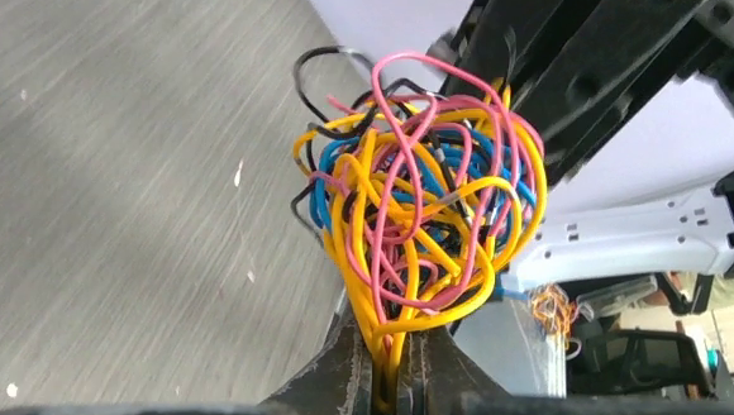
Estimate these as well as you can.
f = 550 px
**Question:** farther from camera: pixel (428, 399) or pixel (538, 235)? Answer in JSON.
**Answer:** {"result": "pixel (538, 235)"}

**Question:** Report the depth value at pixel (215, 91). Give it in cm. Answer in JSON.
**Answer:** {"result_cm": 48.2}

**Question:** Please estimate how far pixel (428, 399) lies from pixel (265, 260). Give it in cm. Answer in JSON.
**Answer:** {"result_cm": 39.9}

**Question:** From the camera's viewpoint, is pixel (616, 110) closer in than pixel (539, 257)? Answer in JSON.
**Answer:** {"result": true}

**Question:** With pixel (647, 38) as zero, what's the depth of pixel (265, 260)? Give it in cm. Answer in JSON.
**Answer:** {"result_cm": 31.0}

